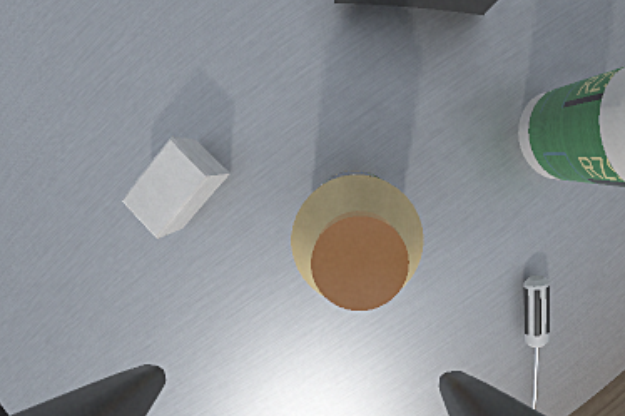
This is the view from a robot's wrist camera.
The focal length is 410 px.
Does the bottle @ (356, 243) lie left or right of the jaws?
Right.
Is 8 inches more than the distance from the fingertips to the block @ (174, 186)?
Yes.
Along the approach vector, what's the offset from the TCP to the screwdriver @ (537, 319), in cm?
12.5 centimetres.
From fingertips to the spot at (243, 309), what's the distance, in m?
Close to 0.157 metres.
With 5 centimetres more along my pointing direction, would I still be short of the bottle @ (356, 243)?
No.
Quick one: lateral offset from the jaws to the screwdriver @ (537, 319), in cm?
Best guess: 13.2 centimetres to the right.
